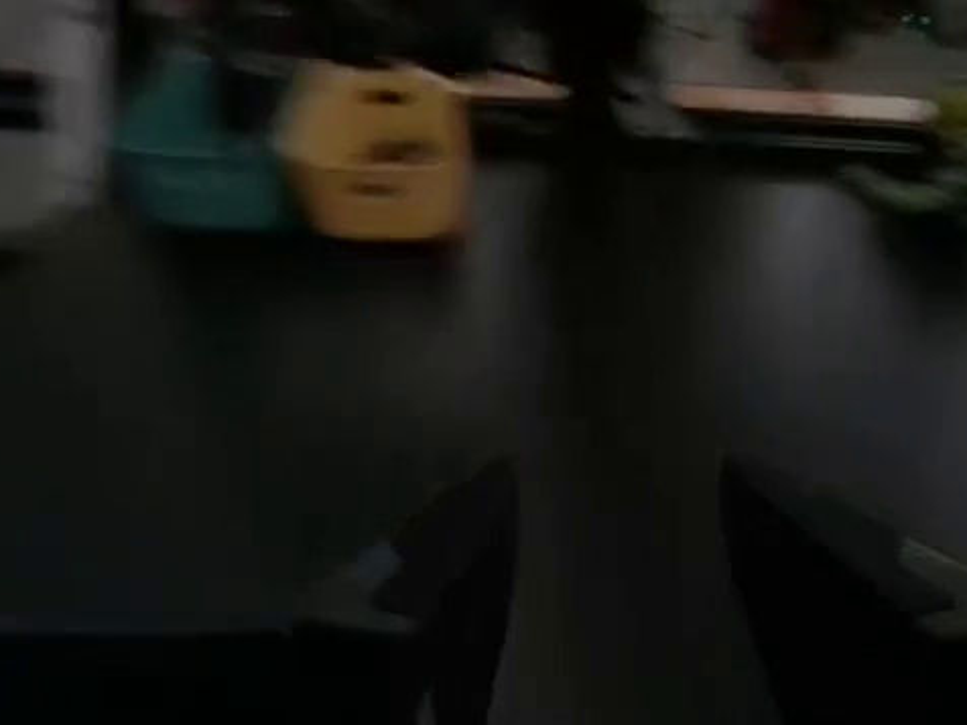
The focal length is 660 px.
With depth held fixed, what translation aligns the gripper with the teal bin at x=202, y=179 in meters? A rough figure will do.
Move 0.22 m to the left and 0.02 m up.

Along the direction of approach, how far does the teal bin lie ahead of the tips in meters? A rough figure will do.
Approximately 0.31 m.

